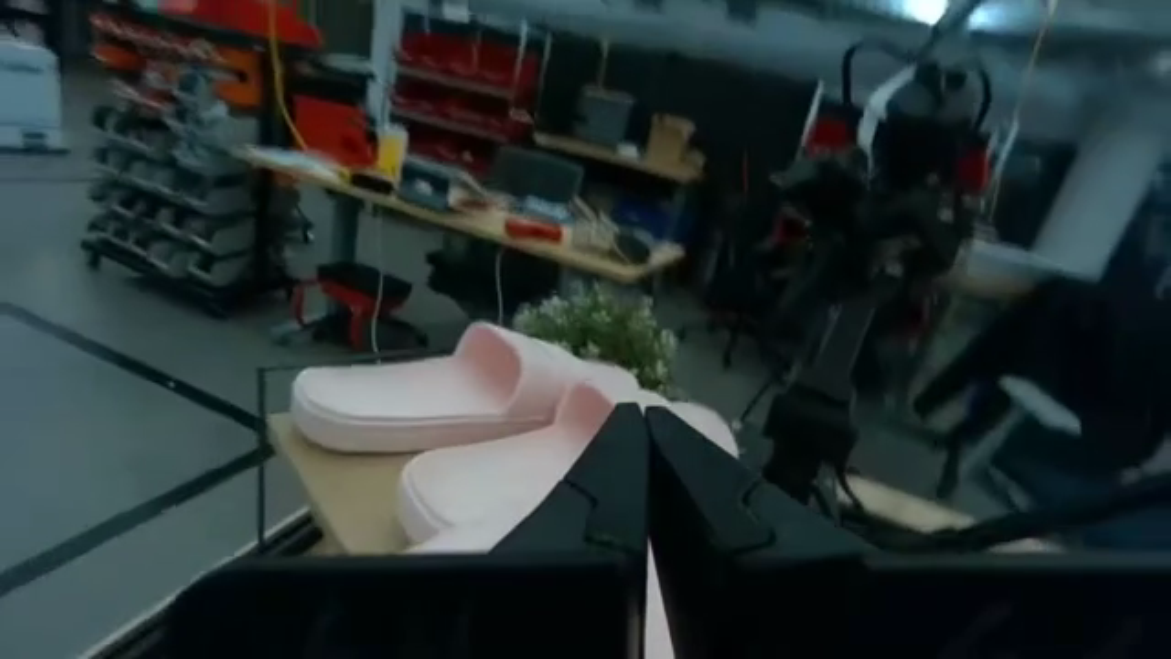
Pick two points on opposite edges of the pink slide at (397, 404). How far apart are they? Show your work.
Real size ≈ 18.6 cm
Edges: (302, 431), (574, 357)
Apparent size = √((574 - 302)² + (431 - 357)²) = 282 px
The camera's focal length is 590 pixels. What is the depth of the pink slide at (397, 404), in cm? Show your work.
Depth = focal length · real size / apparent size = 590 · 18.6 / 282 = 38.9 cm
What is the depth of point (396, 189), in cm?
211.8
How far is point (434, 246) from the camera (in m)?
2.66
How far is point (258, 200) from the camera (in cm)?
268.2
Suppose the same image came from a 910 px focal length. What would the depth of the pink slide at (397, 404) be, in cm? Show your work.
Depth = focal length · real size / apparent size = 910 · 18.6 / 282 = 60.0 cm
